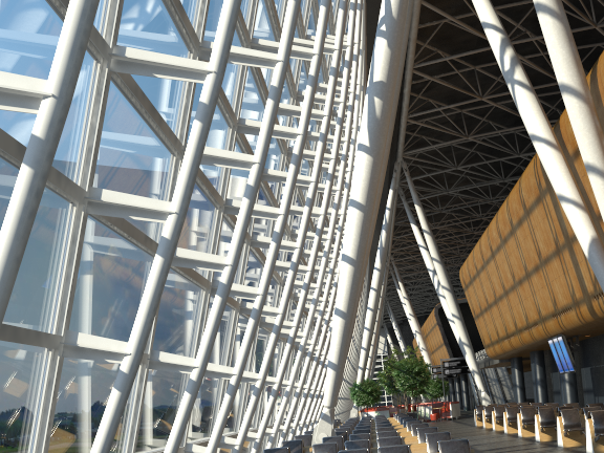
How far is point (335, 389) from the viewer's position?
773 inches

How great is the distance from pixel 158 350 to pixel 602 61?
40.1ft

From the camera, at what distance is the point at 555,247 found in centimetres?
2670

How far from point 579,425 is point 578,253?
18.2 ft

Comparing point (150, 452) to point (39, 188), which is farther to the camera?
point (150, 452)

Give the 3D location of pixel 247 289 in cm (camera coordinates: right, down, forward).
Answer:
(-73, 86, 1264)

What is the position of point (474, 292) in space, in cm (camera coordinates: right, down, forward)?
(847, 316, 4507)

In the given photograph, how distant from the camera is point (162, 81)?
30.7 ft

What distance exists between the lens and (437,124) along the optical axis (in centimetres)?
5173

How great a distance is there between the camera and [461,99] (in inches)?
2011

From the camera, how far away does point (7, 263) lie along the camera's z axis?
449 cm

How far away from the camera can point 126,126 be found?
331 inches

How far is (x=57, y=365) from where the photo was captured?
712 cm

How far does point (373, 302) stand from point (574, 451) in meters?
32.6

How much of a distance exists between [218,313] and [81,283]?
2.36 m

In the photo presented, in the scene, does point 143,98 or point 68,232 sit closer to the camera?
point 68,232

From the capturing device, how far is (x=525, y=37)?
43777 millimetres

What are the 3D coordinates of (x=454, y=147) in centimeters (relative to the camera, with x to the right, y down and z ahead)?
(989, -508, 6071)

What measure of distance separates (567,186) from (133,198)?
16447 millimetres

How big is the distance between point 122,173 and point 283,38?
2789 mm

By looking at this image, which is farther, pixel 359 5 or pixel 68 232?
pixel 359 5

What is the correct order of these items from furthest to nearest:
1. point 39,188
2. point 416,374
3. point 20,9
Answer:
point 416,374, point 20,9, point 39,188

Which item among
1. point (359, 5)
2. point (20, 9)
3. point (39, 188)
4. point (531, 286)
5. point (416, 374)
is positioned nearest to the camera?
point (39, 188)
